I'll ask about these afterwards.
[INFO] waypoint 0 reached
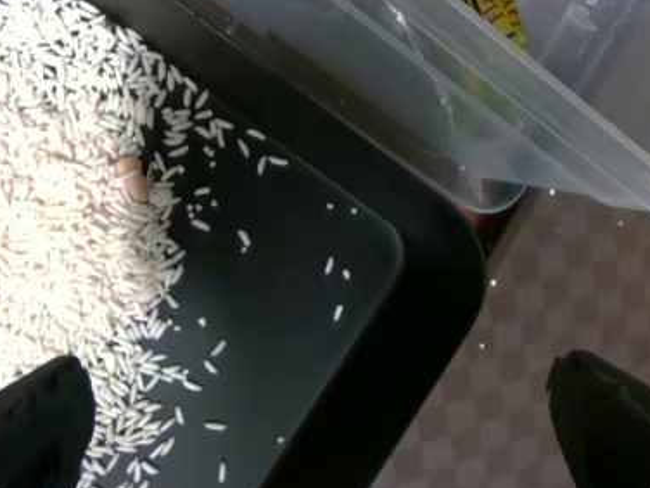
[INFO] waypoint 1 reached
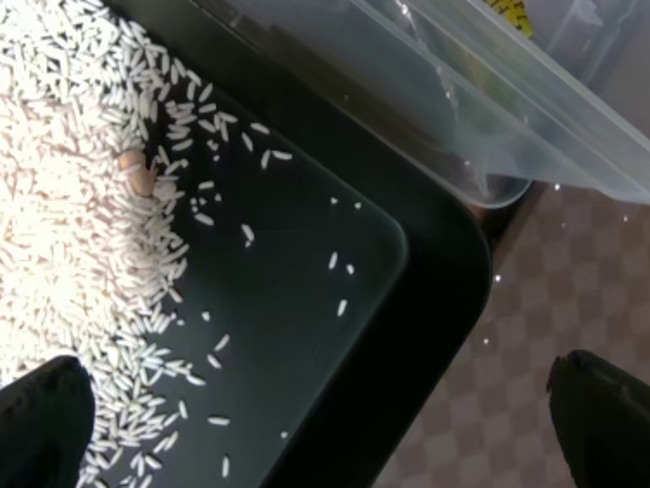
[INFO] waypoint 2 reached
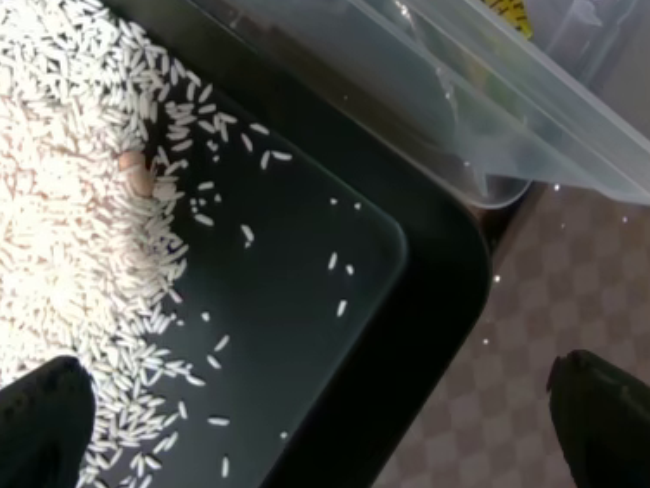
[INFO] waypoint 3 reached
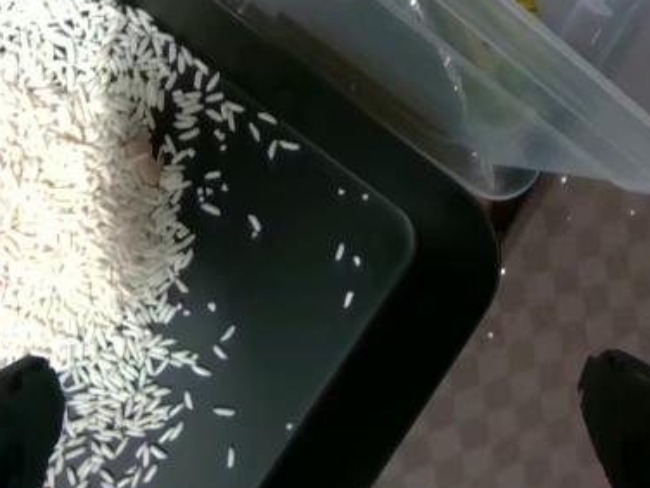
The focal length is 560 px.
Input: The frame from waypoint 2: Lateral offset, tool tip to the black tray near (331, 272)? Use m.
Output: 0.005 to the right
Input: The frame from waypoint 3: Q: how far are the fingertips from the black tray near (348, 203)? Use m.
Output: 0.110
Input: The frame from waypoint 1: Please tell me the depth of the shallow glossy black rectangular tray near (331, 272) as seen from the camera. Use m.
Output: 0.202
